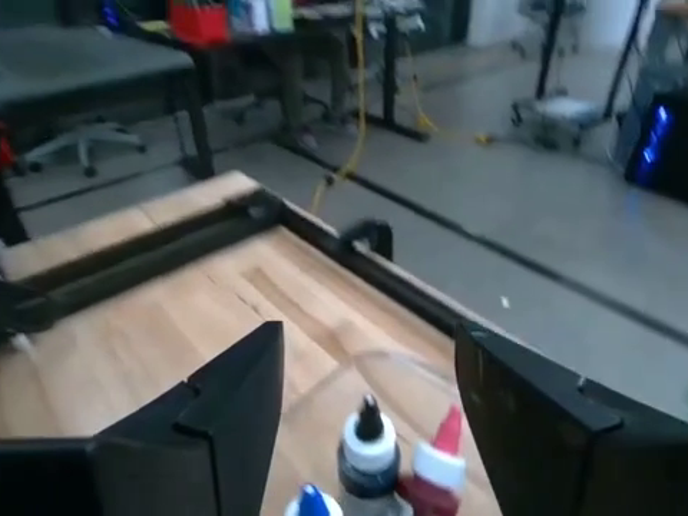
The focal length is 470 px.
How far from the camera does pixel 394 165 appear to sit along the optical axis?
2846mm

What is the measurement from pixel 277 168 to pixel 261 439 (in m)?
2.856

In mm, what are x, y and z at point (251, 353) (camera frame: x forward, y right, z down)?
(85, -17, 18)

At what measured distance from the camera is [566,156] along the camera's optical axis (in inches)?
113.83

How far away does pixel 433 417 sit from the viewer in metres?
0.362

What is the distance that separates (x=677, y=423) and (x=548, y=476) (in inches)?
0.74

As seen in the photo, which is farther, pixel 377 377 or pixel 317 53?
pixel 317 53

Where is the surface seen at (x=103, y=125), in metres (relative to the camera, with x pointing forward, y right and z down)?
(3.233, -1.714, -0.945)

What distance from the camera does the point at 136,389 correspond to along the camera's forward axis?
0.387 meters

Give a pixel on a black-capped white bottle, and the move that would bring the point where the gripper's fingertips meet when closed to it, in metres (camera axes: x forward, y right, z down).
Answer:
[367,445], offset (0.126, 0.005, 0.076)

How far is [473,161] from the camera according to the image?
287.1 centimetres

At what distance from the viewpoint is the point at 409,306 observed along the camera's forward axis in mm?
462

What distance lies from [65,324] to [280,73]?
304.9 cm

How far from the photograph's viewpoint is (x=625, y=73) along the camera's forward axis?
2.896 m

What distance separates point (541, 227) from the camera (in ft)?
7.343

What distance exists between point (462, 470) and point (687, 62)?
3104mm

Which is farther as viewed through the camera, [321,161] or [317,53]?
[317,53]

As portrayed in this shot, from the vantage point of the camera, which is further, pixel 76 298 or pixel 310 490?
pixel 76 298

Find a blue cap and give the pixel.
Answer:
(311, 503)
